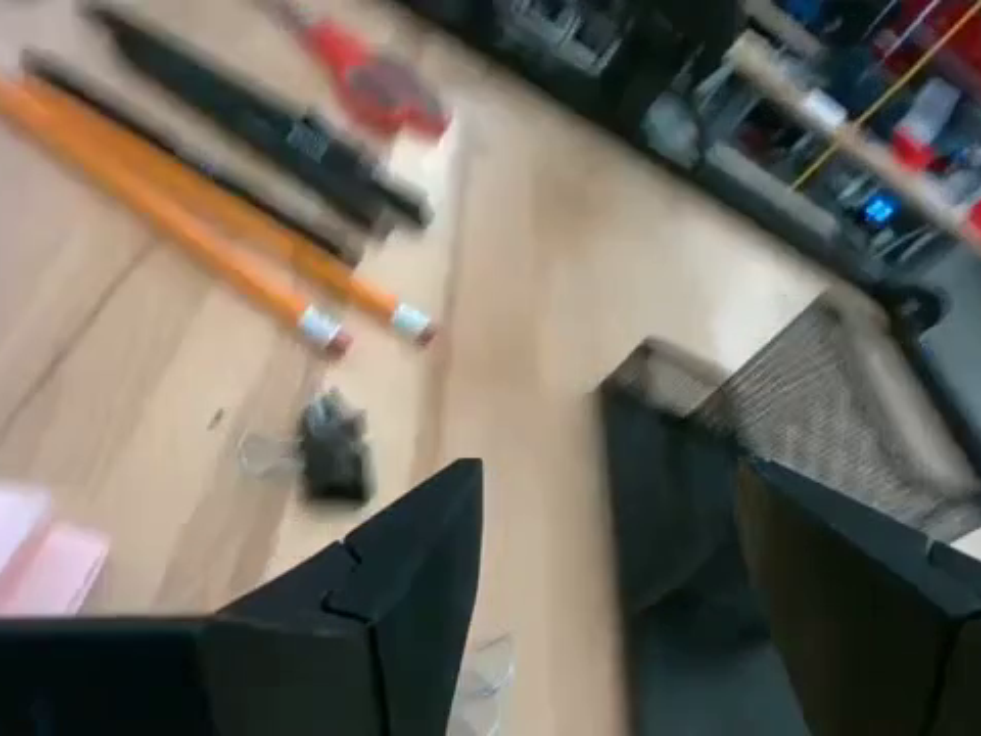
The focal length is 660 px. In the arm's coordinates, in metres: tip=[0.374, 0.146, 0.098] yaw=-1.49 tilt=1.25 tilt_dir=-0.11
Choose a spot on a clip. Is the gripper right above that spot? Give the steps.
Clip: at (332, 454)
Spot straight below the gripper: (369, 714)
Gap right in the picture ≈ -0.032 m
Gap up in the picture ≈ 0.068 m
Picture right, in the arm's axes = (cos(yaw), sin(yaw)) = (cos(-1.49), sin(-1.49)) = (0.081, -0.997)
Picture up, in the arm's axes = (-sin(yaw), cos(yaw)) = (0.997, 0.081)
Move = gap right × picture right + gap up × picture up = -0.032 × (0.081, -0.997) + 0.068 × (0.997, 0.081) = (0.065, 0.037) m
New position = tip + move = (0.374, 0.146) + (0.065, 0.037) = (0.439, 0.183) m
Distance to move = √(0.065² + 0.037²) = 0.075 m
Lined up (within 0.02 m)? 0.075 ≥ 0.02, so no
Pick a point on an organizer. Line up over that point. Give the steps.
Organizer: at (785, 428)
Spot straight below the gripper: (369, 714)
Gap right in the picture ≈ 0.161 m
Gap up in the picture ≈ 0.146 m
Picture right, in the arm's axes = (cos(yaw), sin(yaw)) = (cos(-1.49), sin(-1.49)) = (0.081, -0.997)
Picture up, in the arm's axes = (-sin(yaw), cos(yaw)) = (0.997, 0.081)
Move = gap right × picture right + gap up × picture up = 0.161 × (0.081, -0.997) + 0.146 × (0.997, 0.081) = (0.159, -0.149) m
New position = tip + move = (0.374, 0.146) + (0.159, -0.149) = (0.533, -0.003) m
Distance to move = √(0.159² + (-0.149)²) = 0.218 m
Already lined up (within 0.02 m)? 0.218 ≥ 0.02, so no
